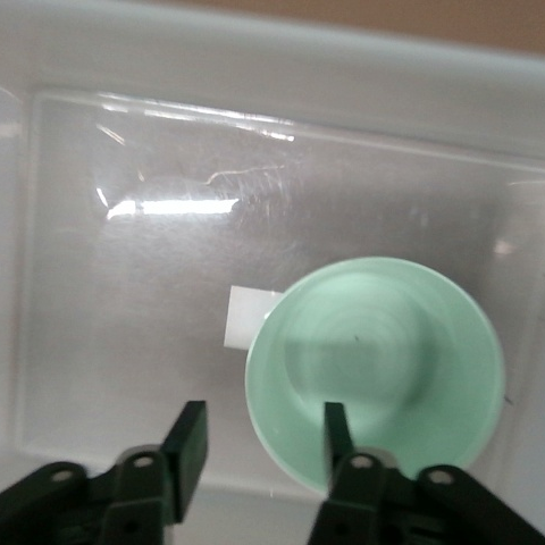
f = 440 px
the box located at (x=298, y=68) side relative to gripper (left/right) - Right
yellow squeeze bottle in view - No
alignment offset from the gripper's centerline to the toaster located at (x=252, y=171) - Toaster not found
